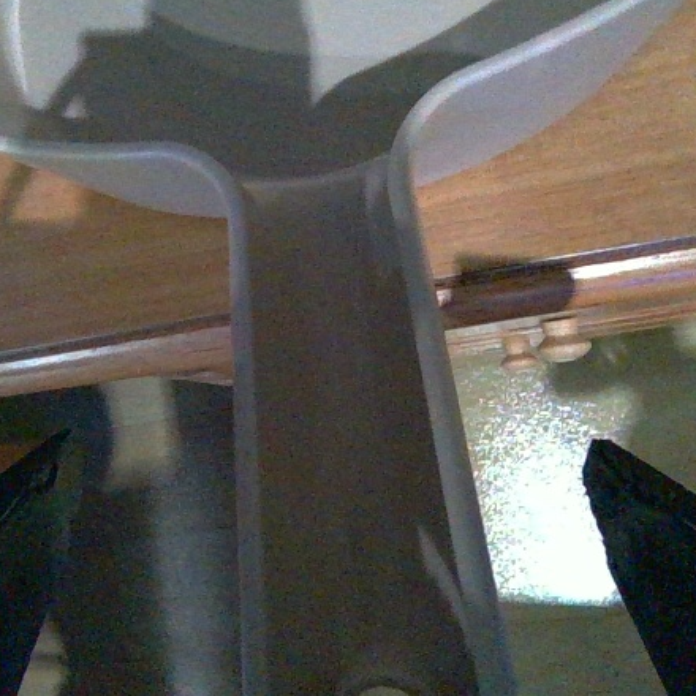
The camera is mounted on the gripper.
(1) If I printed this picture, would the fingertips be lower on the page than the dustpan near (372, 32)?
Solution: Yes.
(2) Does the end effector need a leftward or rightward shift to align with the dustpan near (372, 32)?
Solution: Relative to the gripper, the dustpan near (372, 32) is on the right.
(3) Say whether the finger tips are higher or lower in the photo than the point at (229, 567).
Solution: The finger tips are higher in the photo.
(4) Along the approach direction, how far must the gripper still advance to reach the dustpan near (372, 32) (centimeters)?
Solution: Along the tool axis, the dustpan near (372, 32) sits beyond the tool tip by 11.6 centimeters.
